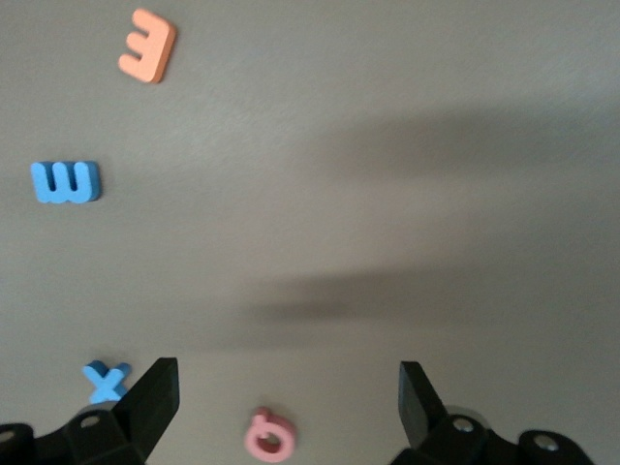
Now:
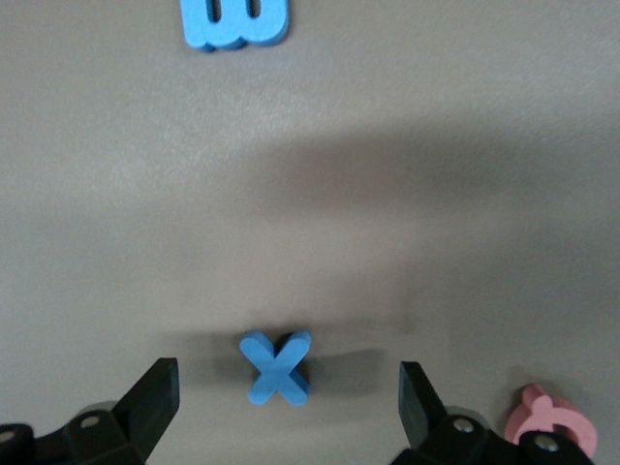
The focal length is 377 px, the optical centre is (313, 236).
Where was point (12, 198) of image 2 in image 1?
[66, 296]
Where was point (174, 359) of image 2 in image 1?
on the gripper
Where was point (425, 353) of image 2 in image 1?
[339, 376]
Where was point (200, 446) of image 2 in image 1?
[200, 449]
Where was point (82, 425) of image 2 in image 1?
on the gripper
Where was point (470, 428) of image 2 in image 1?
on the gripper
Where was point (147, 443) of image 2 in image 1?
on the gripper
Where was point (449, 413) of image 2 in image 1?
on the gripper
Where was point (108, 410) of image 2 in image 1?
on the gripper
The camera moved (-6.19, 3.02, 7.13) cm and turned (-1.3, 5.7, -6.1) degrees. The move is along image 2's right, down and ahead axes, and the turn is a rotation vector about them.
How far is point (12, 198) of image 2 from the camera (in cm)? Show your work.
Same point in image 1: (66, 296)
Lens distortion: small
Corrected for the turn = (66, 296) rotated by (1.3, -5.7, 6.1) degrees = (4, 261)
Disparity in y = 261 - 198 = 63 px
Pixels from centre = 261 - 236 = 25 px
Depth = (focal length * move down - pixels from centre * move ahead) / disparity = (377 * 3.02 - 25 * 7.13) / 63 = (1138.54 - 178.25) / 63 = 960.29 / 63 = 15.2 cm
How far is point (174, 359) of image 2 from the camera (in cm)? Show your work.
Same point in image 1: it moves with the camera, so can't triangulate
Estimated depth ≈ 14.7 cm
